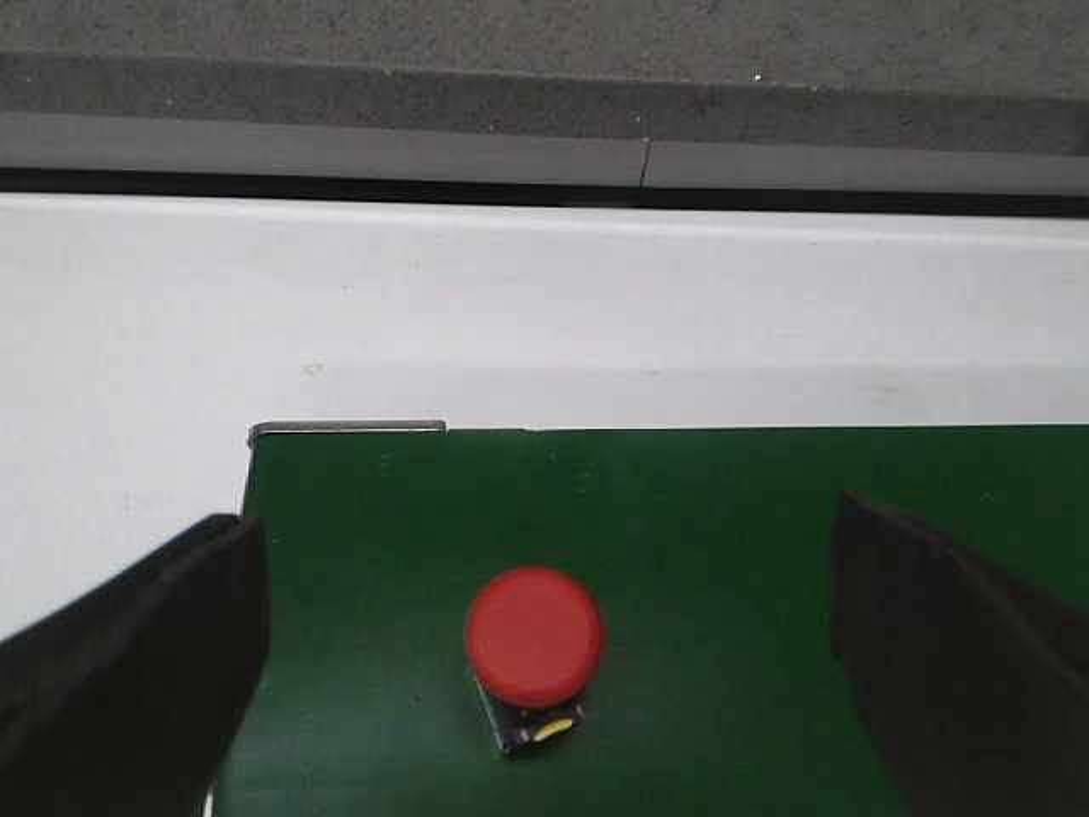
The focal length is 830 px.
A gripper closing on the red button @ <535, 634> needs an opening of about 40 millimetres.
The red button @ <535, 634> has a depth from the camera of 244 millimetres.
